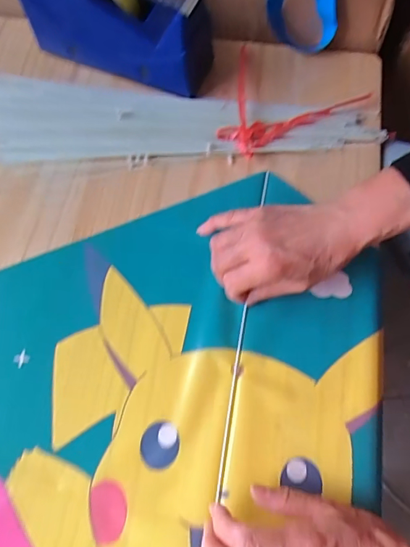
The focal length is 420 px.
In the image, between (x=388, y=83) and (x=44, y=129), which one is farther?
(x=388, y=83)

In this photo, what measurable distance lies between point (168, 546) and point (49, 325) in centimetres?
20.9

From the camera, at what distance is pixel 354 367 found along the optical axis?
37.6 cm

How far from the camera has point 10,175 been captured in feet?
1.480

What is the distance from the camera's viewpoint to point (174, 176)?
1.525 feet

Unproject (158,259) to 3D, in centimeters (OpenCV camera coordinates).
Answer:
(-4.6, -1.4, 41.9)

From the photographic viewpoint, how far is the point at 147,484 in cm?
35.6

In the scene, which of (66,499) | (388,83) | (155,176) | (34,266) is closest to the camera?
(66,499)

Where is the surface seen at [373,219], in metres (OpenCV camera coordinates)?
(0.130, -0.041, 0.322)

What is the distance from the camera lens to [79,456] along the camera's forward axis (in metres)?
0.365

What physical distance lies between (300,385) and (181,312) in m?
0.124

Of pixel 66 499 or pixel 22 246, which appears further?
pixel 22 246

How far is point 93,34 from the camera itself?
455 mm

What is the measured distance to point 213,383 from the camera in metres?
0.379

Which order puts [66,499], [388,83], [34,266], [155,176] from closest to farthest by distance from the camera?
[66,499], [34,266], [155,176], [388,83]

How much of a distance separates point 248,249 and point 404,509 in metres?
0.744

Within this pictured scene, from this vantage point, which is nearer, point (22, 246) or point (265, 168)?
point (265, 168)

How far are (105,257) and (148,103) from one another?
0.629 feet

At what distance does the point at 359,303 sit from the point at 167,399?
0.198 metres

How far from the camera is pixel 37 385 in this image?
391 mm

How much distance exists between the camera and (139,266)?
16.32 inches

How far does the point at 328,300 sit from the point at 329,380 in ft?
0.241

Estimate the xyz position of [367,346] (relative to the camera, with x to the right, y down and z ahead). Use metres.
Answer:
(0.145, 0.065, 0.380)
